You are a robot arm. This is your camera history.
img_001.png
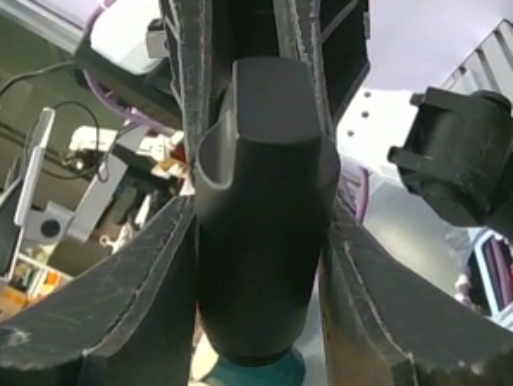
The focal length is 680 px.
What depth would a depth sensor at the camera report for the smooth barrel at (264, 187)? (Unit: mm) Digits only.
105
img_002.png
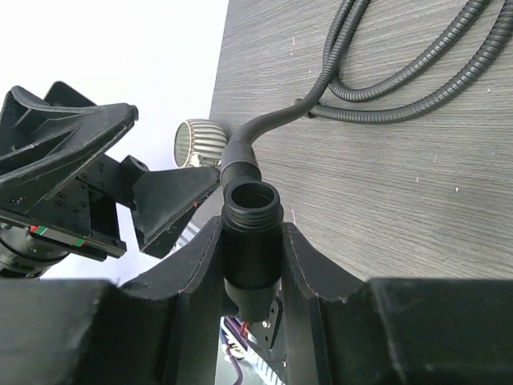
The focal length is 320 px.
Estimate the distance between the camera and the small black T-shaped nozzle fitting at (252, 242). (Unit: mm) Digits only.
118
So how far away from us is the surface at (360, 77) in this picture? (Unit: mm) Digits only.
343
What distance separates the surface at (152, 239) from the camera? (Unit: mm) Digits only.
214
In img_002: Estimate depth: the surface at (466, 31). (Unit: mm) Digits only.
253
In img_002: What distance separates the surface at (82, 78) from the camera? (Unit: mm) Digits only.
576
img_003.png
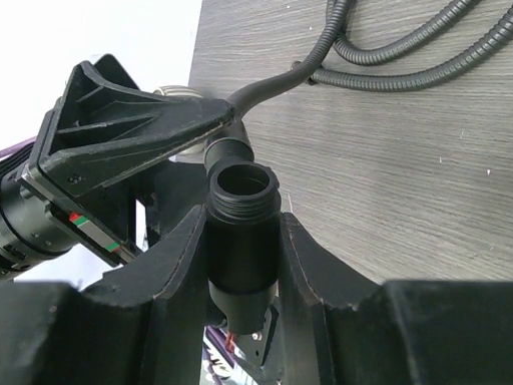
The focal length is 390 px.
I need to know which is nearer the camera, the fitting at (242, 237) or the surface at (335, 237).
fitting at (242, 237)
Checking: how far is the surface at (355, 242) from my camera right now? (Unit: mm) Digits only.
342
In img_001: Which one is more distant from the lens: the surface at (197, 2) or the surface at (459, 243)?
surface at (459, 243)
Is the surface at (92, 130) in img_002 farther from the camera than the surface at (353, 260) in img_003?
no
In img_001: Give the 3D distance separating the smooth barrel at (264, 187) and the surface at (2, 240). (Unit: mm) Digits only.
588
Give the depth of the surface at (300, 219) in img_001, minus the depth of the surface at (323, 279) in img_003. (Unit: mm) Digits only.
27
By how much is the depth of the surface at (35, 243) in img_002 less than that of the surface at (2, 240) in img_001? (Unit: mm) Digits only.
433
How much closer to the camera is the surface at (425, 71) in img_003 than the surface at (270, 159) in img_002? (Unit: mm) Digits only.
182
